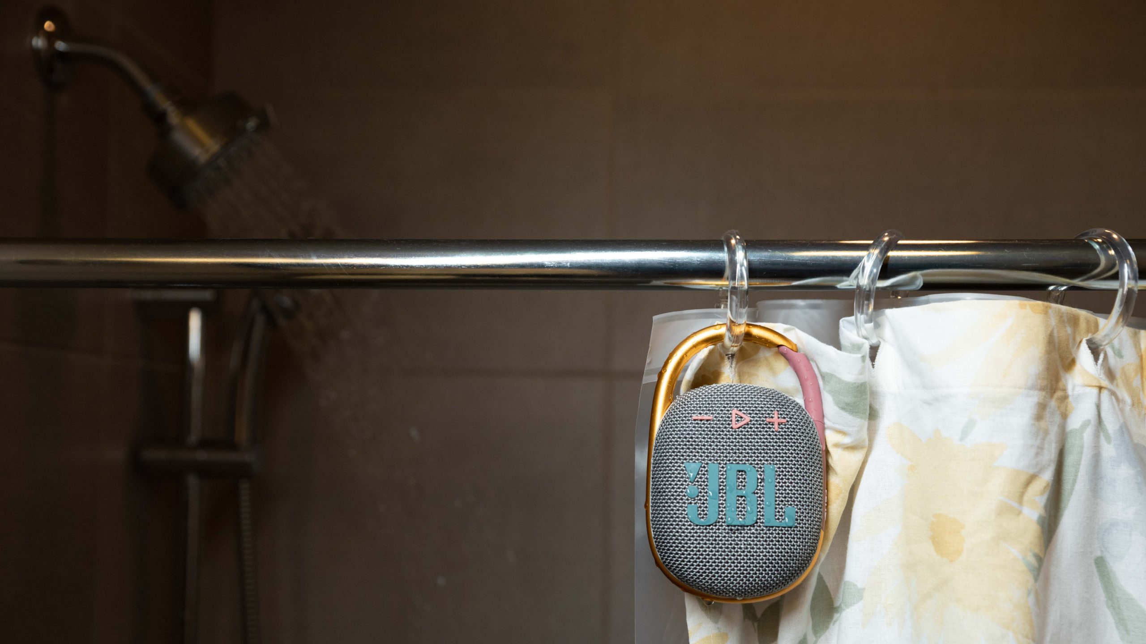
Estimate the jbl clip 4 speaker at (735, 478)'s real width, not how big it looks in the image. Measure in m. 0.081 meters
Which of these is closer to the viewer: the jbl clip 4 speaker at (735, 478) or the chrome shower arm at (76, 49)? The jbl clip 4 speaker
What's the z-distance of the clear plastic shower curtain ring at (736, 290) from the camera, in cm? 48.5 centimeters
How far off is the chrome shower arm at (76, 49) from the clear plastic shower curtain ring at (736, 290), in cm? 67.4 centimeters
